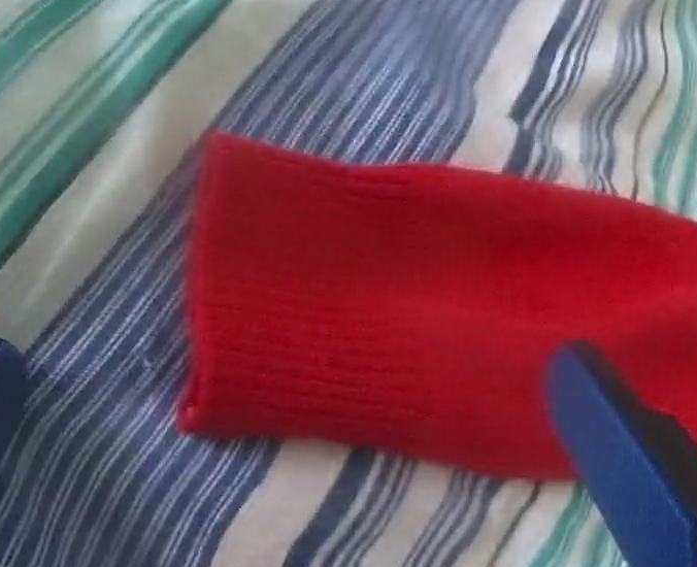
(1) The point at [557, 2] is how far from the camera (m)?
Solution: 0.196 m
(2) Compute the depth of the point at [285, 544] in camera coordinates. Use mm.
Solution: 110 mm
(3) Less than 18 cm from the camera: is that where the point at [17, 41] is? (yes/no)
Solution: yes
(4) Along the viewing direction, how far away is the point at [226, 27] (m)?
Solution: 0.121 m
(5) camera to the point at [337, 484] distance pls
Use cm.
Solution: 12.0 cm
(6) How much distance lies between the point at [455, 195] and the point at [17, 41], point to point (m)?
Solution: 0.097 m
